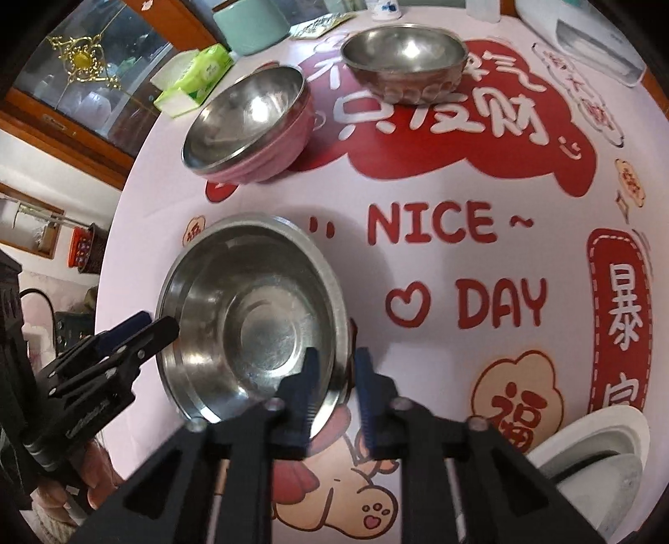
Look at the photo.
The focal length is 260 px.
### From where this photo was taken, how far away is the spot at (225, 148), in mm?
188 mm.

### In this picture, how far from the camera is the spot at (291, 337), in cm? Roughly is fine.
17 cm.

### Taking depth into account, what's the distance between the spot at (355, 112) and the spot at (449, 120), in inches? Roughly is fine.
3 in.

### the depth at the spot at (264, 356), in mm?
170 mm.

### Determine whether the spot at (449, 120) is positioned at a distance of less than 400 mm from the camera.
Yes.

